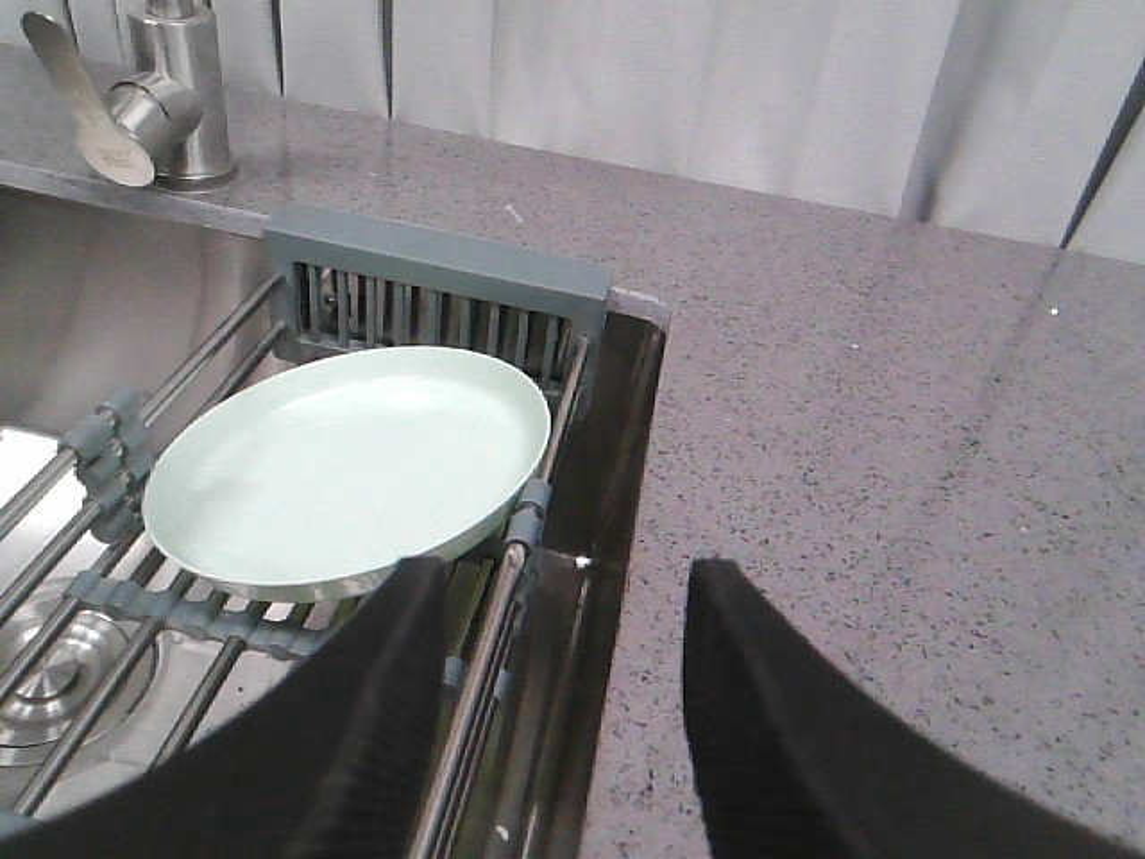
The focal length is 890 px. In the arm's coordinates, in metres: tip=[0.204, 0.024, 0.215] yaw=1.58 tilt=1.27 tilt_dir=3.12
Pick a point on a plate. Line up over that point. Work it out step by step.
Plate: pixel (351, 464)
Where the gripper would land: below the picture
Gap right in the picture ≈ -0.081 m
Gap up in the picture ≈ 0.242 m
Picture right, in the arm's axes = (cos(yaw), sin(yaw)) = (cos(1.58), sin(1.58)) = (-0.009, 1.000)
Picture up, in the arm's axes = (-sin(yaw), cos(yaw)) = (-1.000, -0.009)
Move = gap right × picture right + gap up × picture up = -0.081 × (-0.009, 1.000) + 0.242 × (-1.000, -0.009) = (-0.241, -0.083) m
Target = tip + move = (0.204, 0.024) + (-0.241, -0.083) = (-0.037, -0.059) m
Length of the move = √((-0.241)² + (-0.083)²) = 0.255 m
Lined up before moving (within 0.02 m)? 0.255 ≥ 0.02, so no
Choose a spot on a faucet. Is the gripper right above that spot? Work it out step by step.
Faucet: pixel (161, 120)
Where the gripper would land: below the picture
Gap right in the picture ≈ -0.200 m
Gap up in the picture ≈ 0.383 m
Picture right, in the arm's axes = (cos(yaw), sin(yaw)) = (cos(1.58), sin(1.58)) = (-0.009, 1.000)
Picture up, in the arm's axes = (-sin(yaw), cos(yaw)) = (-1.000, -0.009)
Move = gap right × picture right + gap up × picture up = -0.200 × (-0.009, 1.000) + 0.383 × (-1.000, -0.009) = (-0.381, -0.203) m
Target = tip + move = (0.204, 0.024) + (-0.381, -0.203) = (-0.177, -0.179) m
Length of the move = √((-0.381)² + (-0.203)²) = 0.432 m
Lined up (within 0.02 m)? 0.432 ≥ 0.02, so no
